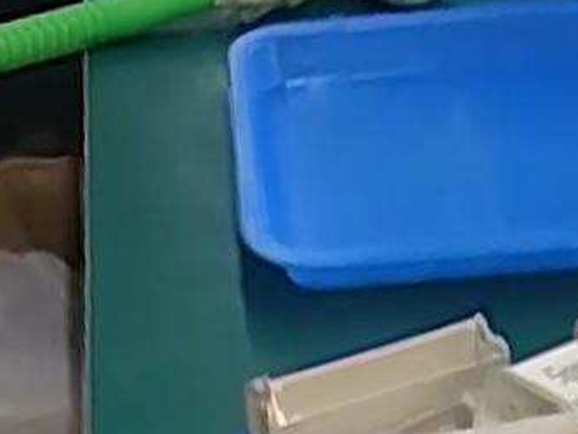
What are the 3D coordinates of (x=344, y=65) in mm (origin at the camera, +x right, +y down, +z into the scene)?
(33, -91, 833)

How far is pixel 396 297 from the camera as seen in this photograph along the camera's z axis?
2.202 ft

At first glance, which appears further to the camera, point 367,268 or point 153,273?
point 153,273

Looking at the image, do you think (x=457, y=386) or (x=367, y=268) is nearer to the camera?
(x=457, y=386)

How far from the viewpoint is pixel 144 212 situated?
2.459ft

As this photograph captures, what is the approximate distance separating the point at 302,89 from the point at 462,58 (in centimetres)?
10.1

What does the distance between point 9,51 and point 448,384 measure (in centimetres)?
47.6

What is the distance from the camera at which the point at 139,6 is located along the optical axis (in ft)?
2.974

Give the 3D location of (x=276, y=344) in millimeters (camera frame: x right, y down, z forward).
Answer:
(-6, 63, 675)

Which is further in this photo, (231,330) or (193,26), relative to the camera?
(193,26)

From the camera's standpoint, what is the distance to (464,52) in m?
0.845

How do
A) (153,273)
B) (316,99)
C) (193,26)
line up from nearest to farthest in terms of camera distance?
(153,273) → (316,99) → (193,26)

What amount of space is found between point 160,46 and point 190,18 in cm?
2.7

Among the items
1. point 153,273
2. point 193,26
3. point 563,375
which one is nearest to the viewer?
point 563,375

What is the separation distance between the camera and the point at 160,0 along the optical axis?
0.906m

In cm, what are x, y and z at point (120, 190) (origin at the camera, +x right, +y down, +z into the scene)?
(-9.4, -1.5, 76.6)

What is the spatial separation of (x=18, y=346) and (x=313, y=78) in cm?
52.6

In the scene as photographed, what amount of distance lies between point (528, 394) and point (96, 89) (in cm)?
46.1

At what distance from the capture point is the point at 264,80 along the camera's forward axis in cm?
80.9

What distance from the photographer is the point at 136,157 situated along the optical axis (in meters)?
0.793

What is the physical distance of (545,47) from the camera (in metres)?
0.853

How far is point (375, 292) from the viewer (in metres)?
0.670

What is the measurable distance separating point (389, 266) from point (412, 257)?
0.038 feet
